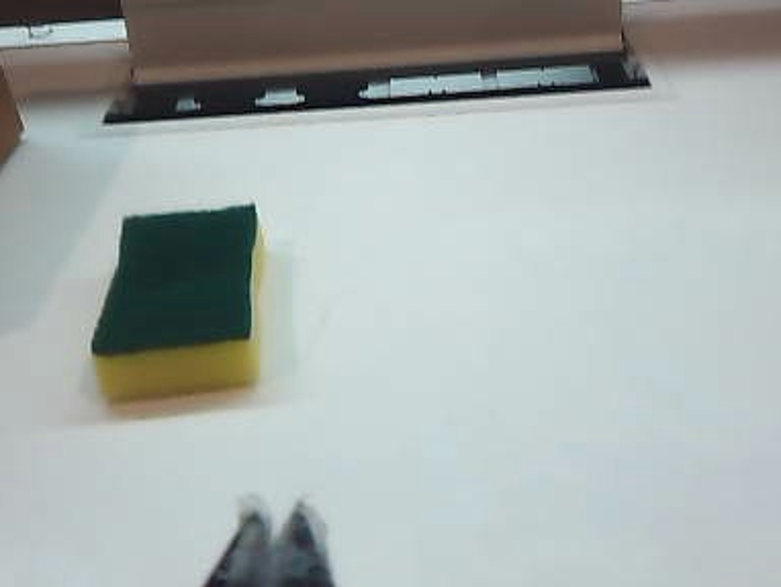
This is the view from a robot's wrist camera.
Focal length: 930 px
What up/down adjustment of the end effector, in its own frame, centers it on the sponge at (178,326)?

Down 196 mm.

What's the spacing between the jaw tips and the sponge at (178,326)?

326 mm.

